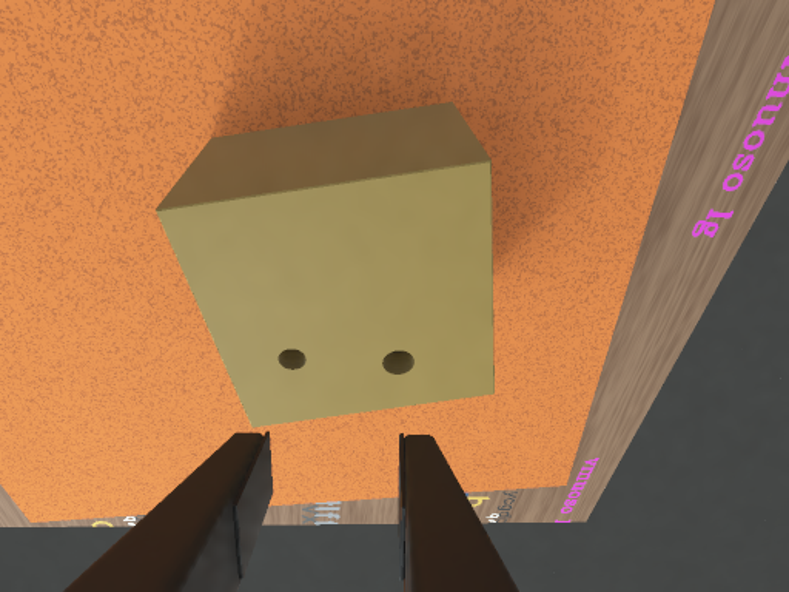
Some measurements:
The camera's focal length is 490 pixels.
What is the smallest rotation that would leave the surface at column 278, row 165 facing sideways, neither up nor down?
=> 0 degrees
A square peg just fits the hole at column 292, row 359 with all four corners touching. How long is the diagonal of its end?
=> 1 centimeter
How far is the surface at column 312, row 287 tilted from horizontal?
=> 0 degrees
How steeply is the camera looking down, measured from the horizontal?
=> 55 degrees
